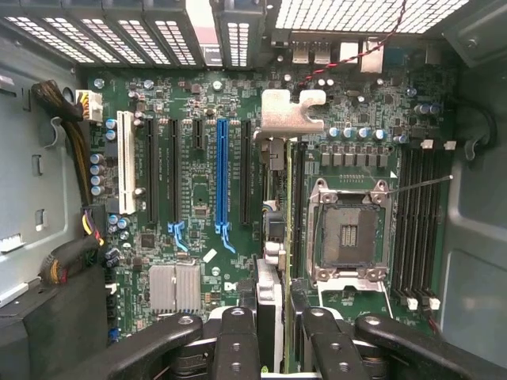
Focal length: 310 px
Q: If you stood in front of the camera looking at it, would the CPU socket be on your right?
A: no
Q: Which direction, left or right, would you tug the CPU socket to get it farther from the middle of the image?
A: right
